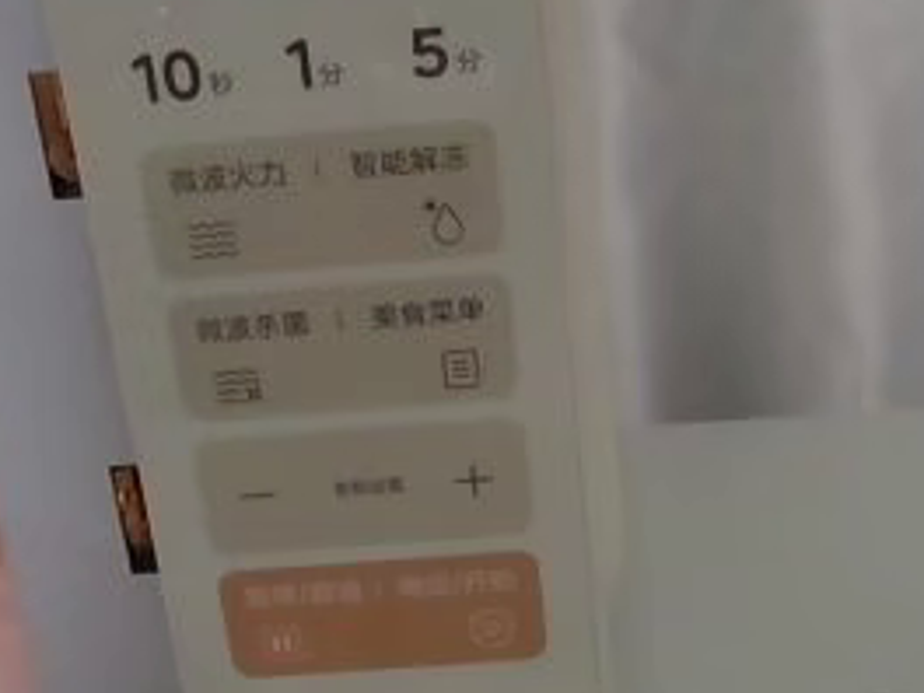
Question: Can you estimate how wide the button located at column 358, row 197 actually is? Answer in a sentence.
Answer: My estimate is 2.2 cm.

Question: how long is the button located at column 358, row 197 actually, not in the image
Answer in a sentence.
Answer: It comes to about 5.7 cm.

